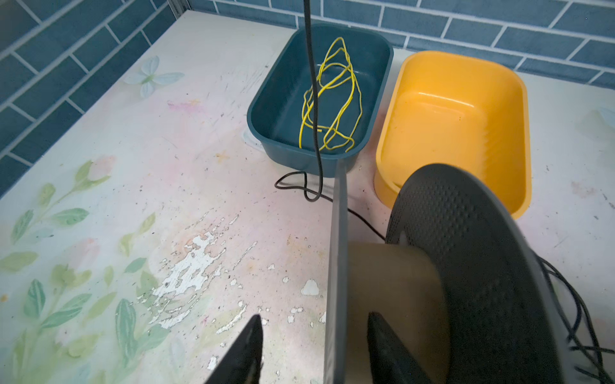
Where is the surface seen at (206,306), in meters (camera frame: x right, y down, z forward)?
(-0.126, 0.117, 0.255)

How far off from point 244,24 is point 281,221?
1.510 feet

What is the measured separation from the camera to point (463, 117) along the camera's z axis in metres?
0.35

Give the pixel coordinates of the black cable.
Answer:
(315, 108)

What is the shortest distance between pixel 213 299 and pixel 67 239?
229mm

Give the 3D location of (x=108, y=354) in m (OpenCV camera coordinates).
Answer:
(-0.228, 0.159, 0.240)

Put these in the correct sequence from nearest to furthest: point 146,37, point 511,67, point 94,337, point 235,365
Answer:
point 235,365
point 94,337
point 511,67
point 146,37

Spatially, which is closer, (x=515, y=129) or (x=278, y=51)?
(x=515, y=129)

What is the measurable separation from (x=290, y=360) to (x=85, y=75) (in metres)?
0.61

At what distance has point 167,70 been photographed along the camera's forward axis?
433 mm

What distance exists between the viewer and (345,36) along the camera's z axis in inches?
14.23

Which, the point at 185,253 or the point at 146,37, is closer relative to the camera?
the point at 185,253

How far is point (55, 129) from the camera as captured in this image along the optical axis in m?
0.41

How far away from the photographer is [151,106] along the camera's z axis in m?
0.39

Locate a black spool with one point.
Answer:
[466,249]

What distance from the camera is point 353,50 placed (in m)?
0.37

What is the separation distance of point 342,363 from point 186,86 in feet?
1.63

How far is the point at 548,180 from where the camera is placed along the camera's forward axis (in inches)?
12.05

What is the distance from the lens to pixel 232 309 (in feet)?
0.83
